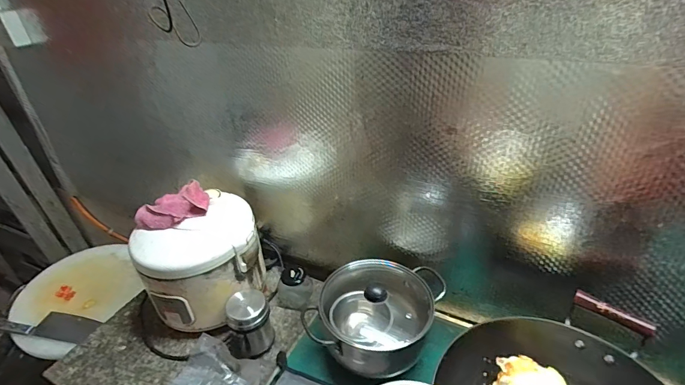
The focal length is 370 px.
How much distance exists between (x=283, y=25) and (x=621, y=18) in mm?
515

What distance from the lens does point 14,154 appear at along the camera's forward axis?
4.443 ft

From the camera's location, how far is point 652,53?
0.47 metres

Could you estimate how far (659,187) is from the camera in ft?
1.79

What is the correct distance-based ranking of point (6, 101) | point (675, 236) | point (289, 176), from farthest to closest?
point (6, 101), point (289, 176), point (675, 236)

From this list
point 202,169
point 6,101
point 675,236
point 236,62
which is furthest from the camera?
point 6,101

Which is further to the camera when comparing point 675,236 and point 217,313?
point 217,313

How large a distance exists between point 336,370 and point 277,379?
0.388ft

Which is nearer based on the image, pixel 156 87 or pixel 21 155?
pixel 156 87

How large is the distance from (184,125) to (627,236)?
3.308ft

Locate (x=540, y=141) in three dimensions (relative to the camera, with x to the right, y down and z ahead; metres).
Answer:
(0.426, -0.110, 0.798)

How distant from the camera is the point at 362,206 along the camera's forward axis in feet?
2.73

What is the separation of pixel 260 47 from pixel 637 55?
0.61 m

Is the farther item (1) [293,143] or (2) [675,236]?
(1) [293,143]

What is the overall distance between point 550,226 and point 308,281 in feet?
1.79

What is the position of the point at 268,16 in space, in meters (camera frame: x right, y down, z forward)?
(-0.138, -0.326, 0.683)

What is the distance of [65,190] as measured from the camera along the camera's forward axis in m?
1.44

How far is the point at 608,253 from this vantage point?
0.63 meters

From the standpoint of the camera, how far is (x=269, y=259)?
100.9 cm

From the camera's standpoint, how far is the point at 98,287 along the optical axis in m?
1.13

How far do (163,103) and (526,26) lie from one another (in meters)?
0.87

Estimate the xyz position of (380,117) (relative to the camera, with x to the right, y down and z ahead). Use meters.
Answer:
(0.070, -0.138, 0.679)

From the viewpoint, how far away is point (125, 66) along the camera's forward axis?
951mm
